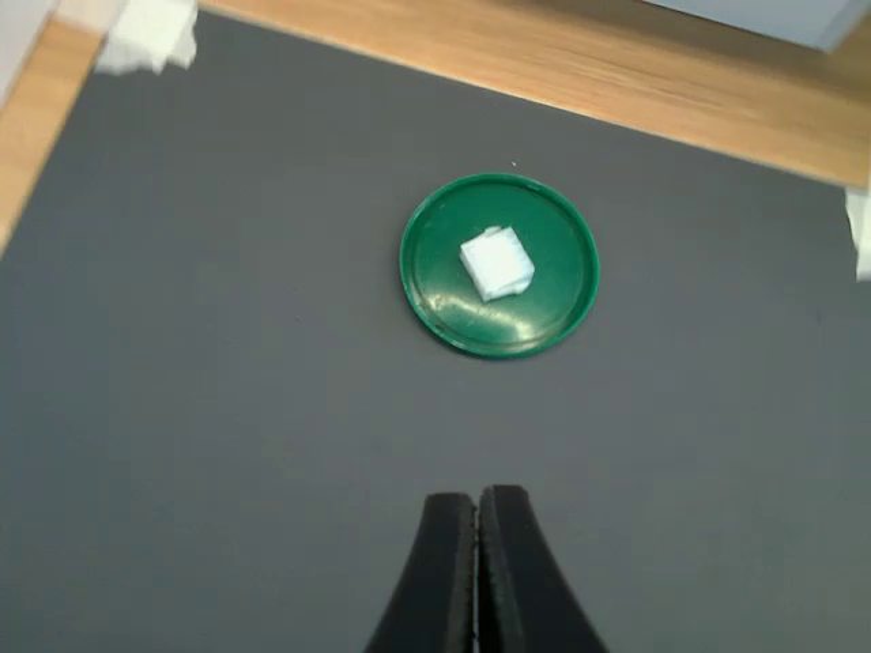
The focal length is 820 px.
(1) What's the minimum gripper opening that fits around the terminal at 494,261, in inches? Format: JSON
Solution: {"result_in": 1.1}
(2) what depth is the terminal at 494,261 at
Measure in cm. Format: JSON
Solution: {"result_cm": 36.4}
